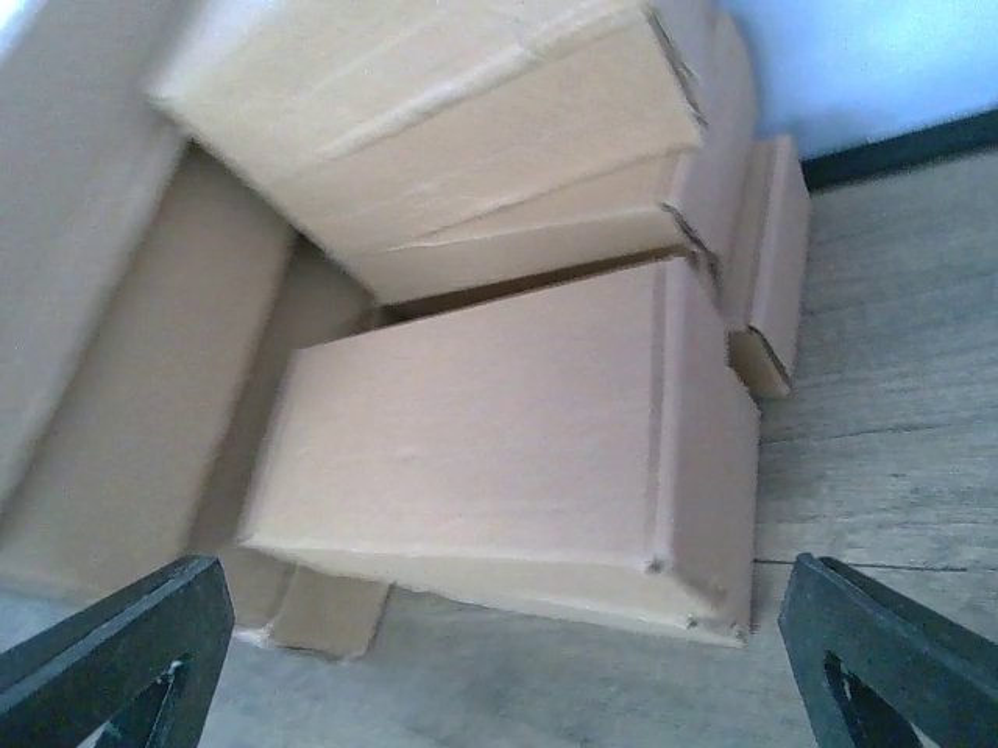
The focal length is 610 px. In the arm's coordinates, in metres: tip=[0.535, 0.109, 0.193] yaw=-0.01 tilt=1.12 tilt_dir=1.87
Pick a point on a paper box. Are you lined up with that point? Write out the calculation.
Paper box: pixel (390, 123)
Where the gripper would land if it went straight down: (761, 695)
Error right in the picture ≈ -0.050 m
Error up in the picture ≈ 0.167 m
Picture right, in the arm's axes = (cos(yaw), sin(yaw)) = (cos(-0.01), sin(-0.01)) = (1.000, -0.010)
Picture up, in the arm's axes = (-sin(yaw), cos(yaw)) = (0.010, 1.000)
Move = error right · picture right + error up · picture up = -0.050 · (1.000, -0.010) + 0.167 · (0.010, 1.000) = (-0.048, 0.168) m
Target = tip + move = (0.535, 0.109) + (-0.048, 0.168) = (0.487, 0.277) m
Length of the move = √((-0.048)² + 0.168²) = 0.175 m
Lined up (within 0.02 m)? 0.175 ≥ 0.02, so no
